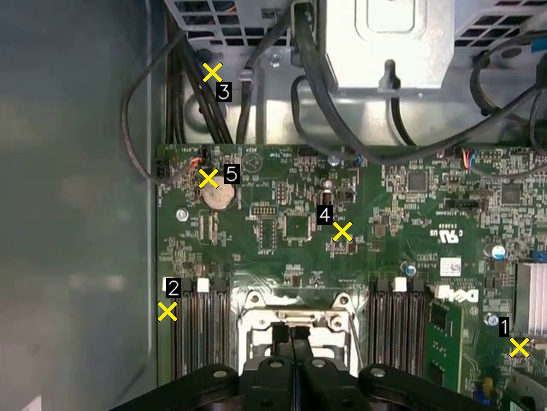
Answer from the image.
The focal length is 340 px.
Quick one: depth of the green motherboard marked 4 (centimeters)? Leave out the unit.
21.2
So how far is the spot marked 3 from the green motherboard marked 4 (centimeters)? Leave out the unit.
13.6
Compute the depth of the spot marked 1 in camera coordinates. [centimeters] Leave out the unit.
21.1
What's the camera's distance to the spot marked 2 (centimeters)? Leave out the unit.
21.7
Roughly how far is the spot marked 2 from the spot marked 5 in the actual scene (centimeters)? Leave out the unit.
8.9
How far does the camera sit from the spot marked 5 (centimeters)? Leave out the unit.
20.8
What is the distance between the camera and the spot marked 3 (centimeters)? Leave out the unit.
22.8
